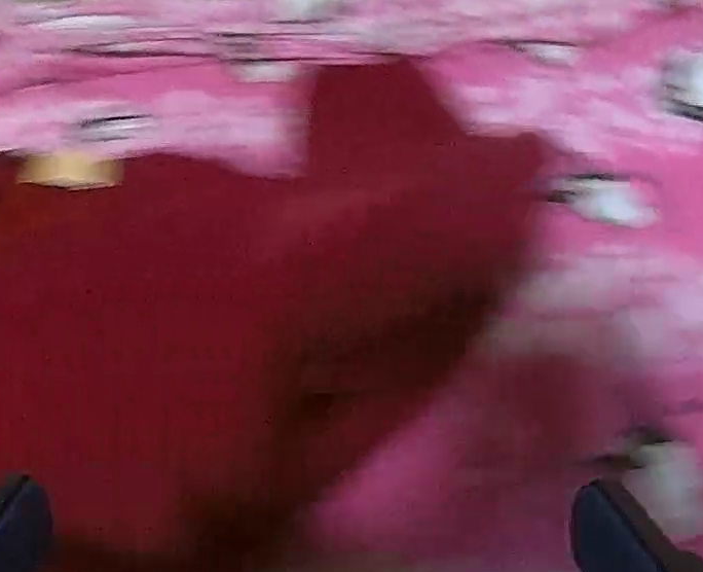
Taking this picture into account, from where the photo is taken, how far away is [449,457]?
0.642 ft

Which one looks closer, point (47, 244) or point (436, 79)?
point (47, 244)

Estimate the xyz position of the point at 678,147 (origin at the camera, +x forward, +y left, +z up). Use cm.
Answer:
(29.1, -17.1, 7.2)

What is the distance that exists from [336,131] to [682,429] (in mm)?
218

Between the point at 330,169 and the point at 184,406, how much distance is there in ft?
0.441

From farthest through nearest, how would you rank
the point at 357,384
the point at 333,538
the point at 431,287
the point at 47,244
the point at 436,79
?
1. the point at 436,79
2. the point at 47,244
3. the point at 431,287
4. the point at 357,384
5. the point at 333,538

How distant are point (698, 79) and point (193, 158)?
0.275 metres

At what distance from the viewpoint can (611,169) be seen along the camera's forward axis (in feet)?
0.959

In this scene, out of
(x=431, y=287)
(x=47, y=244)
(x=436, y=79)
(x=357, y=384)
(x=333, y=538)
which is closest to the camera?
(x=333, y=538)

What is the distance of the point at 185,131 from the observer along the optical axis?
0.361 meters

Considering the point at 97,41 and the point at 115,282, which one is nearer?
the point at 115,282

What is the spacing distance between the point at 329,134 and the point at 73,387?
0.585ft

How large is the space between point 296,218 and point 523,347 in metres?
0.112

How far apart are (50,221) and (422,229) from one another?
18.9cm

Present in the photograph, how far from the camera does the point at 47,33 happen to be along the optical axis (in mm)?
377

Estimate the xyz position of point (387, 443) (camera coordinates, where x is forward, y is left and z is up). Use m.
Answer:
(0.202, -0.012, -0.052)

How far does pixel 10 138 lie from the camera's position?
1.283ft

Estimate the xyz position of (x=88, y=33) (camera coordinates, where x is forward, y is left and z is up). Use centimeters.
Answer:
(37.2, 17.3, 17.1)

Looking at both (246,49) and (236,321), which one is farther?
(246,49)

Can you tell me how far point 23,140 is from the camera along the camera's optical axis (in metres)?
0.387

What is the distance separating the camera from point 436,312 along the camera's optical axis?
236mm

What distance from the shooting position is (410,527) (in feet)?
0.600

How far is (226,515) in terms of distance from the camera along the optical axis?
191 mm
